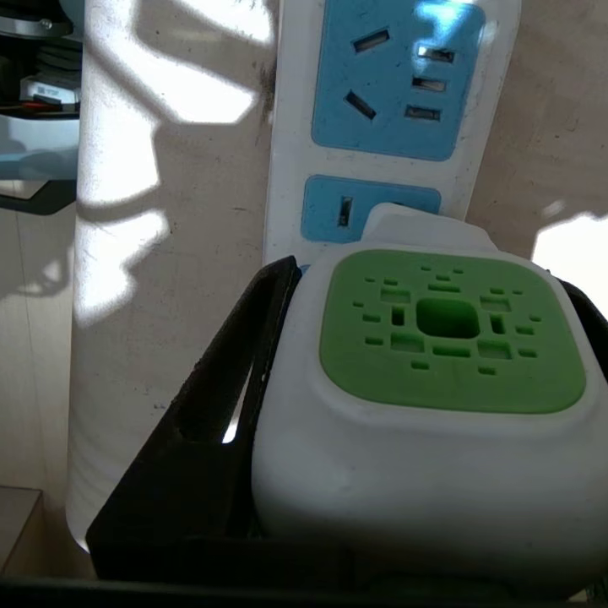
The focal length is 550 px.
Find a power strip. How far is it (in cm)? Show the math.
Location: (293, 127)
Edges: (272, 124), (487, 137)
Apparent size = √((487 − 272)² + (137 − 124)²) = 215 px
Real size ≈ 5.4 cm
Distance = focal length × real size ÷ apparent size = 550 × 5.4 ÷ 215 = 13.8 cm
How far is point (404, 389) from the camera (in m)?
0.07
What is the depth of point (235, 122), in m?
0.15
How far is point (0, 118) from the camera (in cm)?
63.1
